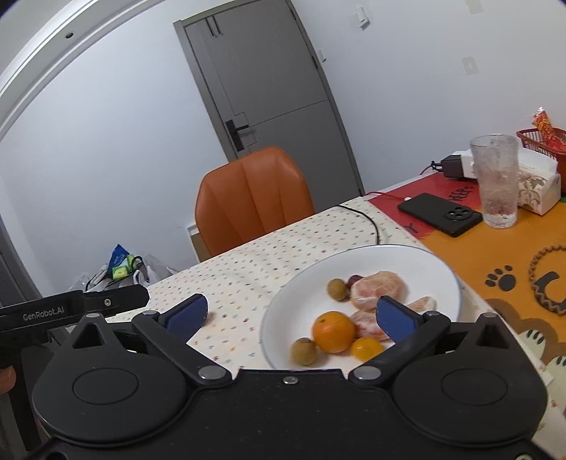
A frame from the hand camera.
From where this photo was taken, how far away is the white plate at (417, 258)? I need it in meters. About 0.280 meters.
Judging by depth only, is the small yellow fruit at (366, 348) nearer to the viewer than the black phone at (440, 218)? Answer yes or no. Yes
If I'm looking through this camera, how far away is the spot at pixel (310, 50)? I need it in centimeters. Estimated at 163.5 centimeters.
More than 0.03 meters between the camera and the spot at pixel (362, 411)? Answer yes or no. Yes
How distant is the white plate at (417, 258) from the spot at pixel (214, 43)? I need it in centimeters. It's about 201.4 centimeters.
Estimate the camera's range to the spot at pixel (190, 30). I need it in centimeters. Approximately 143.5 centimeters.
